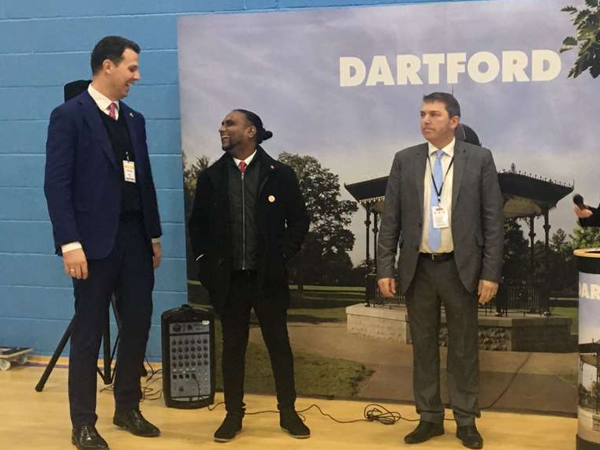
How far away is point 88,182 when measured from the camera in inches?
173

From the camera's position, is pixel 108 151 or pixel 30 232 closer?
pixel 108 151

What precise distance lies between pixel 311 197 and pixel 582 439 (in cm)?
203

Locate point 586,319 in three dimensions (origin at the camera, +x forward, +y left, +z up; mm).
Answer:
(3991, -1220, -403)

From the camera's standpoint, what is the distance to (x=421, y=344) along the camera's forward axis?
4.43 m

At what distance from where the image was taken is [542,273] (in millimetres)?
4820

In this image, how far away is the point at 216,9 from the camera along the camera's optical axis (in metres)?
6.09

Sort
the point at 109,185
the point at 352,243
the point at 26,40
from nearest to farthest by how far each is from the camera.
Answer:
the point at 109,185, the point at 352,243, the point at 26,40

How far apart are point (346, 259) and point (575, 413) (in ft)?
4.80

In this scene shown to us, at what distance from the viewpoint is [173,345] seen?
5294 millimetres

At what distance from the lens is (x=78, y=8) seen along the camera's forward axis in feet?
21.3

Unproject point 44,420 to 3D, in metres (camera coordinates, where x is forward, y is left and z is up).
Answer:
(5.09, 1.31, -1.01)

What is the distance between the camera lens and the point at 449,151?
14.3 feet

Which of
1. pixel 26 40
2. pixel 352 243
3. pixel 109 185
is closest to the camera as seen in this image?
pixel 109 185

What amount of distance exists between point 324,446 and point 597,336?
1350 mm

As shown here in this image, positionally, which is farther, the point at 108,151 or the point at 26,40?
the point at 26,40

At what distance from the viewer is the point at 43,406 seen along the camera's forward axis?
17.7 feet

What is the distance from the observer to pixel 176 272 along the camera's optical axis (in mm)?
6229

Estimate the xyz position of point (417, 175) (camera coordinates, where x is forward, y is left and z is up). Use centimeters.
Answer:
(439, -54, 23)

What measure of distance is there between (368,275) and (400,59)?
116 cm

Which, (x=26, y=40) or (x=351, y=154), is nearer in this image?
(x=351, y=154)

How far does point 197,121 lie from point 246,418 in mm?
1684

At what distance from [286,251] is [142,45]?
7.68 feet
